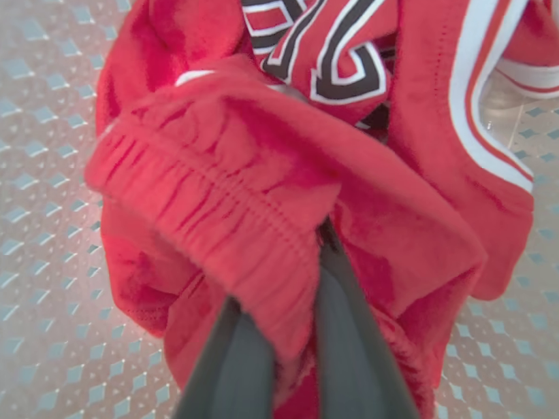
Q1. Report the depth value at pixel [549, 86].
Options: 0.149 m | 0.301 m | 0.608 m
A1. 0.149 m

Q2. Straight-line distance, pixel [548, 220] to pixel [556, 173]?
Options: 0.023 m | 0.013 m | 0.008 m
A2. 0.023 m

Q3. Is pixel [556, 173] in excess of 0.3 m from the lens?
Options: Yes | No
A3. No

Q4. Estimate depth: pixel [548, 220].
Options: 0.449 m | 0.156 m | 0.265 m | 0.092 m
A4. 0.156 m

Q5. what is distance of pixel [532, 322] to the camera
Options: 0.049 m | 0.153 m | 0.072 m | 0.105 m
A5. 0.153 m

